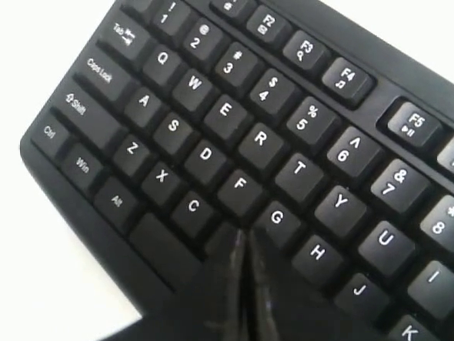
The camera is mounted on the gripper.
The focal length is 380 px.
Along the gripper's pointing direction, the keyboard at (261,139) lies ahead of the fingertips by 4 centimetres.
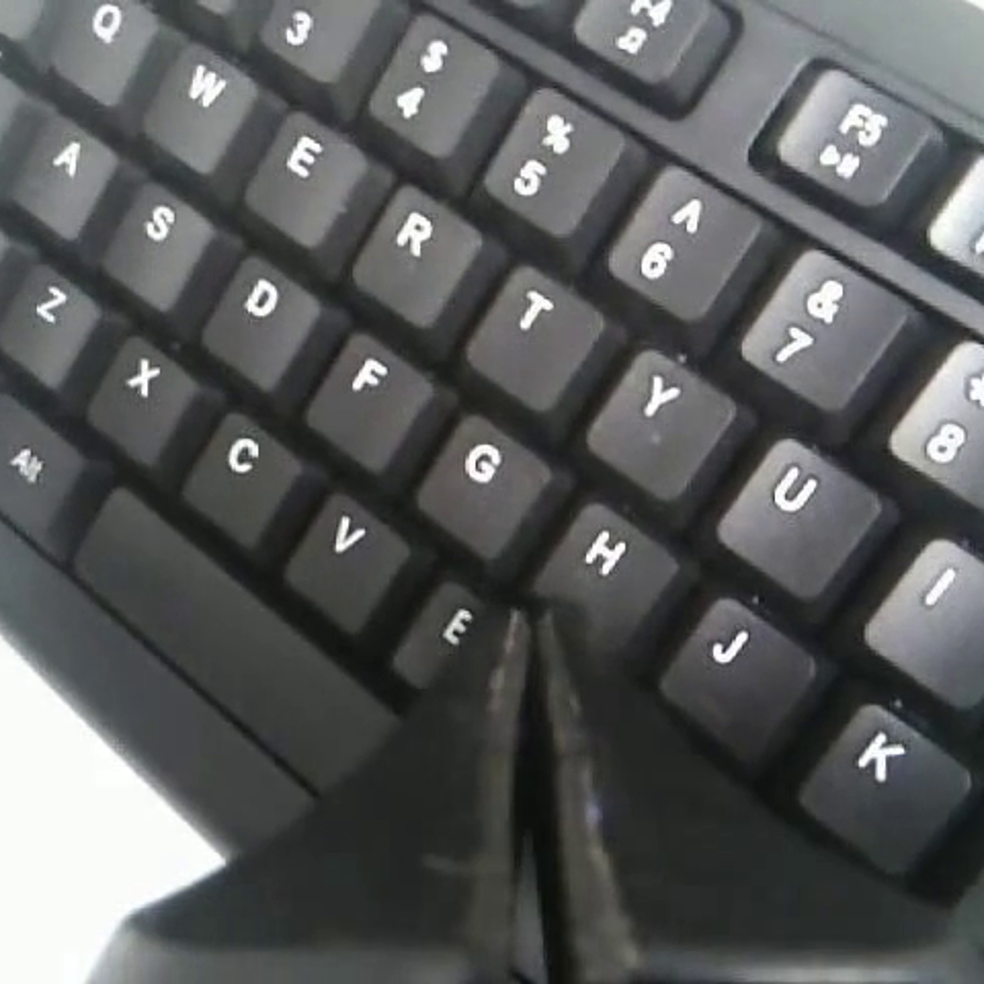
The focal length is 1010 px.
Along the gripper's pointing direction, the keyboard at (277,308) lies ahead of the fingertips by 3 centimetres.
